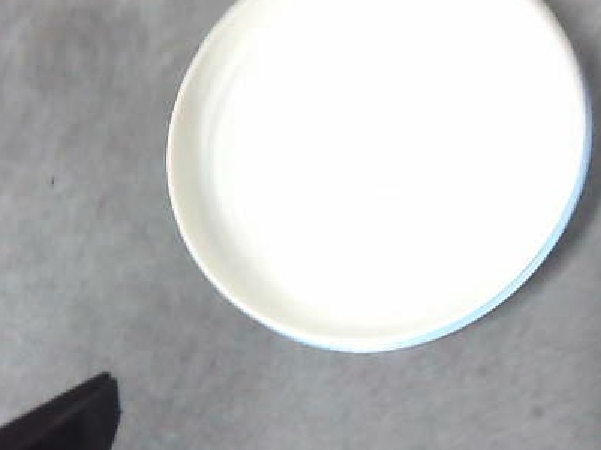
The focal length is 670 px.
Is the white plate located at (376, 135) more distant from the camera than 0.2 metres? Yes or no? yes
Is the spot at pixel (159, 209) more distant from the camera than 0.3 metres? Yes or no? yes
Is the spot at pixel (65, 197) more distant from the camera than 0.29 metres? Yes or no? yes
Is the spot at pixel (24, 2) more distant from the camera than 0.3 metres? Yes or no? yes
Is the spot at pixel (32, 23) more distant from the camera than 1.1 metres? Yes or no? no
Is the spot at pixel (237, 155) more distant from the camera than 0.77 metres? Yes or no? no
